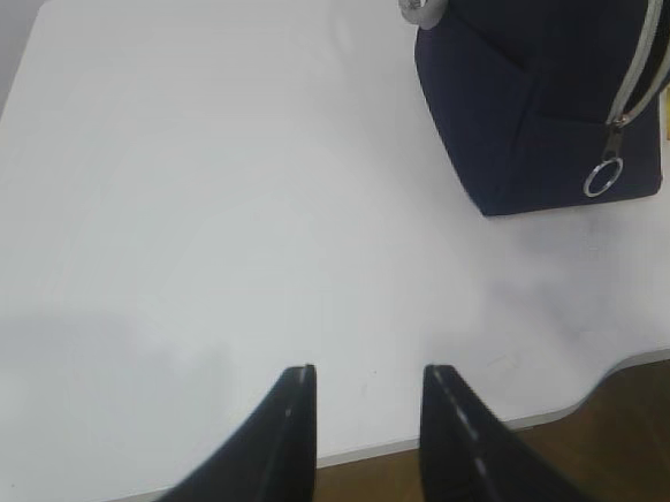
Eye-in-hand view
From the lens, the bag at 543,89 is about 33 cm away.
For the arm to point straight at the bag at 543,89, its up/down shift in the gripper's own frame is 5 cm up.
Relative to my fingers, the bag at 543,89 is on my right.
